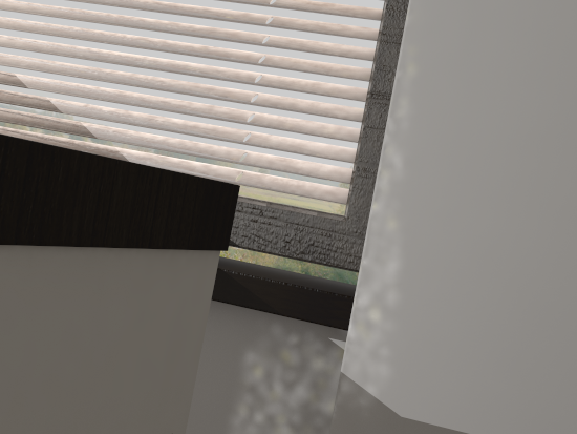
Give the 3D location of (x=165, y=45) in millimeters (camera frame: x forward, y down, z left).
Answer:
(1684, -311, 224)

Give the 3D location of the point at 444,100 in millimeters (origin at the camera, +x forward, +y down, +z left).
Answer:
(1212, -153, -205)

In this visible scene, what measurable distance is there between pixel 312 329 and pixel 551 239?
388 mm

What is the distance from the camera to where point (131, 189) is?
58cm

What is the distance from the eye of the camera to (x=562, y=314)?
1155 millimetres

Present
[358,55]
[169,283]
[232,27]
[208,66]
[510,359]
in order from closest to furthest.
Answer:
[169,283], [510,359], [358,55], [208,66], [232,27]

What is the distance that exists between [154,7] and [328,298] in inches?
27.2

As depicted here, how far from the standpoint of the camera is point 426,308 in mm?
1209

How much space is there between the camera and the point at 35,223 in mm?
489

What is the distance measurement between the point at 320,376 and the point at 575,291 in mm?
402

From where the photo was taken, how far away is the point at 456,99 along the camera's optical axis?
121cm

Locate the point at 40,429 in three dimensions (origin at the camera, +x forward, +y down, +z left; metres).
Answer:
(0.54, 0.12, 0.14)

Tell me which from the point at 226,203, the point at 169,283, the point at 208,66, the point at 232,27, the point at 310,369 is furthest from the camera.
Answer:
the point at 232,27

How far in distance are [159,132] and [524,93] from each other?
10107 mm

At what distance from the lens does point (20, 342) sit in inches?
20.0

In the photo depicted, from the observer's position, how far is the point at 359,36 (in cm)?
156

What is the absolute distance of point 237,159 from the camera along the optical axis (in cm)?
162

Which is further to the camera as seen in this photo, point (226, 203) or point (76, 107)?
point (76, 107)

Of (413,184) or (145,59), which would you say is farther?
(145,59)

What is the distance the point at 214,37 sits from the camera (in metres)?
1.64

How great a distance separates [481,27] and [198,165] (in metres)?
0.64

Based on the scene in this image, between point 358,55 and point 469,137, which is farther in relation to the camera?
point 358,55

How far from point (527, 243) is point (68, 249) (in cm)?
77
